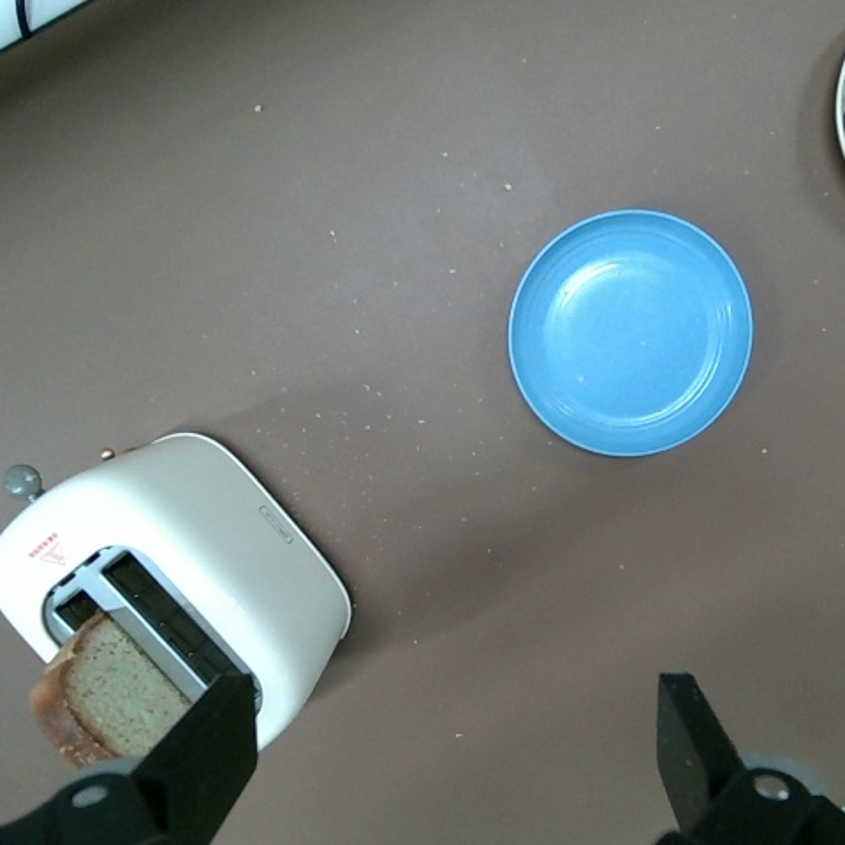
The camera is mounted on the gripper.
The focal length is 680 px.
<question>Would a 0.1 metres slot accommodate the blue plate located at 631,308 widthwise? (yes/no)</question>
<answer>No.</answer>
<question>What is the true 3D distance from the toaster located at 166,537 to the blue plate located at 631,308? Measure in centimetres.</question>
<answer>38.5</answer>
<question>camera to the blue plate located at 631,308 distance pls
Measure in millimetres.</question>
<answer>561</answer>
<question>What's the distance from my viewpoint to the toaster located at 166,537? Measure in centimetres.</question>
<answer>43.7</answer>
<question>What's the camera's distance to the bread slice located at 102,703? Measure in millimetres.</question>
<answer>399</answer>
